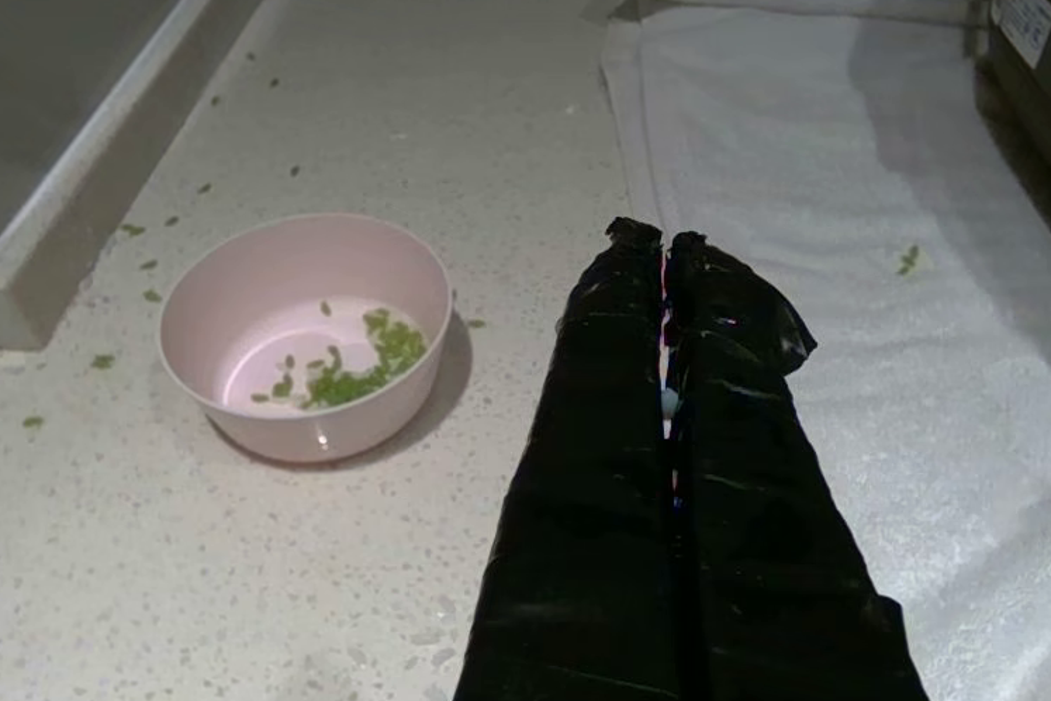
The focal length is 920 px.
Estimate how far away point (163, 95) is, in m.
0.521
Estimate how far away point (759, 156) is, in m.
0.523
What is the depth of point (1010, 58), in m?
0.475
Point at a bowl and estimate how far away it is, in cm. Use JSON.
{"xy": [275, 297], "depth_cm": 42.3}
